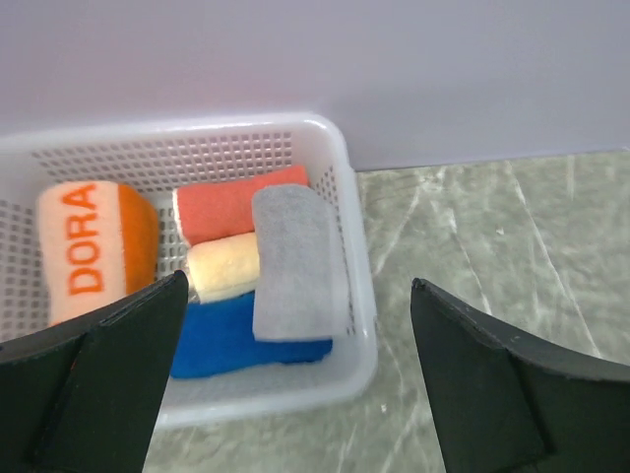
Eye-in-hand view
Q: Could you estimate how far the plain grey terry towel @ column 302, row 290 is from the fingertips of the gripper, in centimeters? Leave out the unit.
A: 18.7
